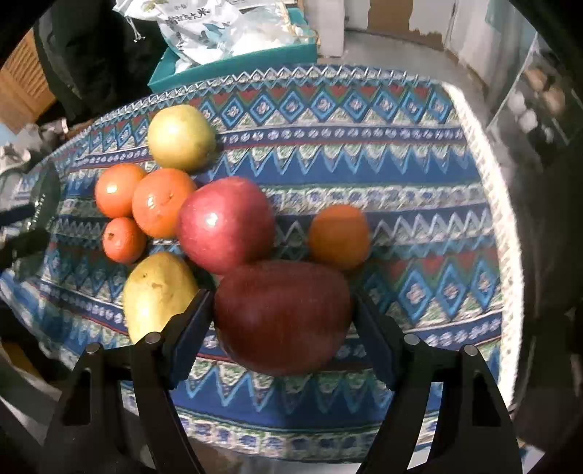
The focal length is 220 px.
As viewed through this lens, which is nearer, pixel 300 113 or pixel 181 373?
pixel 181 373

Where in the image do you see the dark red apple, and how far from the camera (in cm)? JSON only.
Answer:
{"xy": [282, 317], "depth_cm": 9.1}

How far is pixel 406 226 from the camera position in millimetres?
170

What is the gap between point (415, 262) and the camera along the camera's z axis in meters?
0.16

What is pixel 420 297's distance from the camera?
150mm

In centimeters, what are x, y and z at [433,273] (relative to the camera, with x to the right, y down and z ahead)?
(12.4, 3.1, 15.3)

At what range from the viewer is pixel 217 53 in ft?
1.16

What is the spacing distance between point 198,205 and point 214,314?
0.07 metres

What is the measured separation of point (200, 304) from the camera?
0.10 metres

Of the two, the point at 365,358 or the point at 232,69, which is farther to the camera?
the point at 232,69

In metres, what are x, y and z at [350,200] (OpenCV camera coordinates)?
(0.061, -0.031, 0.191)

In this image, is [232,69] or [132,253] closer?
[132,253]

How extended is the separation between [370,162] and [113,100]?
70.2 centimetres

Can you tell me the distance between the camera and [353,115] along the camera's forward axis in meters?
0.21

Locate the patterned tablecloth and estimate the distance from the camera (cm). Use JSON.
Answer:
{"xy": [364, 153], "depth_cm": 20.2}

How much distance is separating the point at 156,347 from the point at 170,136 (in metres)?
0.18

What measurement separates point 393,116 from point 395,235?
14.1cm

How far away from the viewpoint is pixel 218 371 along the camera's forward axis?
5.74 inches

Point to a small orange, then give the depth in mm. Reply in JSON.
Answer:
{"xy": [339, 235], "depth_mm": 143}

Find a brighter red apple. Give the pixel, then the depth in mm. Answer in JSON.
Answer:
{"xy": [226, 224], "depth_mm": 131}

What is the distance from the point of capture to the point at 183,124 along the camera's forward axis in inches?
6.95

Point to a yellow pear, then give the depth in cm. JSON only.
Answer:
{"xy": [157, 292], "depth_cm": 12.5}
